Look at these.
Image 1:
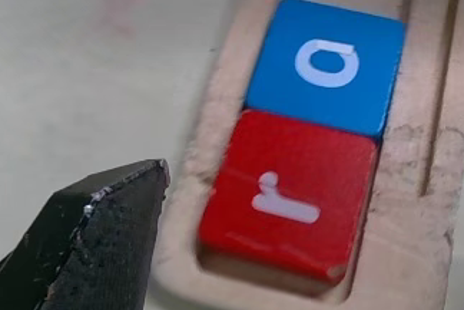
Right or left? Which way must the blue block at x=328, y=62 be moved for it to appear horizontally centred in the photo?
left
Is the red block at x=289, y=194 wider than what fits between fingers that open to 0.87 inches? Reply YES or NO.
YES
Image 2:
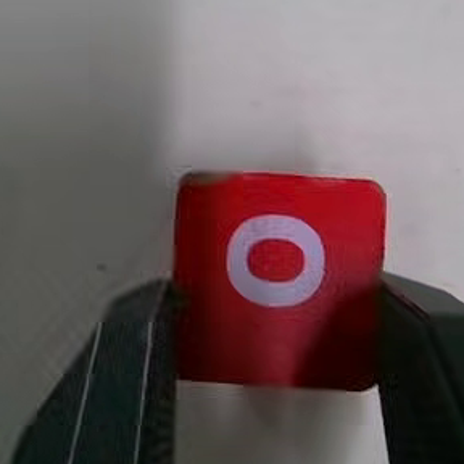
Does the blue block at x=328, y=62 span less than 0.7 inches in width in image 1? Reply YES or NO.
NO
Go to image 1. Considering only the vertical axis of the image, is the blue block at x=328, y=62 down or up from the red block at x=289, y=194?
up
